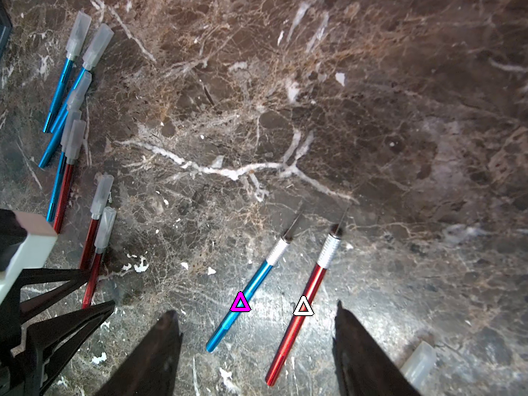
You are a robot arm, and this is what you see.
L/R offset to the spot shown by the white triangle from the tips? 3cm right.
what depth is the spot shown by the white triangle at 17cm.
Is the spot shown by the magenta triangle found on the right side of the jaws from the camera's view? No.
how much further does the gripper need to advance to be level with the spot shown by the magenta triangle 7cm.
